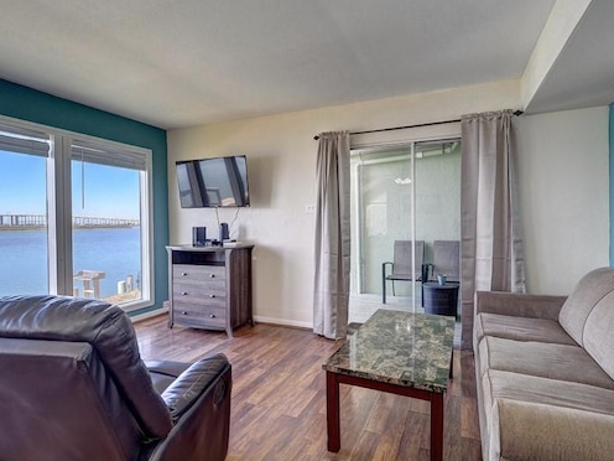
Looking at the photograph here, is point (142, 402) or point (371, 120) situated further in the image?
point (371, 120)

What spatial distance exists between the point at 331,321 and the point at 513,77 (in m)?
2.89

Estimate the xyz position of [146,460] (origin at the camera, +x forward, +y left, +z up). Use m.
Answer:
(1.09, 0.51, -0.74)

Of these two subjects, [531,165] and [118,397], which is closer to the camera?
[118,397]

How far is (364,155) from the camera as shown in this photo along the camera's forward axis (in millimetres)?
3773

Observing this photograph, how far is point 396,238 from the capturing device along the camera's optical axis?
366cm

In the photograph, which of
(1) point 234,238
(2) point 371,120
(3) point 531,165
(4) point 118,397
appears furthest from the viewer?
(1) point 234,238

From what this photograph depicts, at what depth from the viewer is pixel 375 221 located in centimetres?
378

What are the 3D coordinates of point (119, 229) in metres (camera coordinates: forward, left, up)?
(4.12, 2.28, 0.01)

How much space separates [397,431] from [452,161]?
2.55 meters

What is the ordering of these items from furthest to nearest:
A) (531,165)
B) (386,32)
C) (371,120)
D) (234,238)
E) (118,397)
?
(234,238), (371,120), (531,165), (386,32), (118,397)

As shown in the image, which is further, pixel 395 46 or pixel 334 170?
pixel 334 170

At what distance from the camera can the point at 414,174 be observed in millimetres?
3497

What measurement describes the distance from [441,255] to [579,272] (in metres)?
1.15

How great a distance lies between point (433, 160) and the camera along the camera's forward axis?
11.3ft

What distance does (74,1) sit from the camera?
6.33 ft

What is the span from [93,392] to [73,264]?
10.6 feet

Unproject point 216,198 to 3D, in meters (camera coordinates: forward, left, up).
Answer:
(4.12, 1.11, 0.39)

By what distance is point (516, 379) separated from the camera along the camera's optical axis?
5.04 feet

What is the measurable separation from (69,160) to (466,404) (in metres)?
4.19

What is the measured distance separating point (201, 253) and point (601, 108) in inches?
168

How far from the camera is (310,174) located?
12.7ft

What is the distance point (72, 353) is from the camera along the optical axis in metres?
0.89
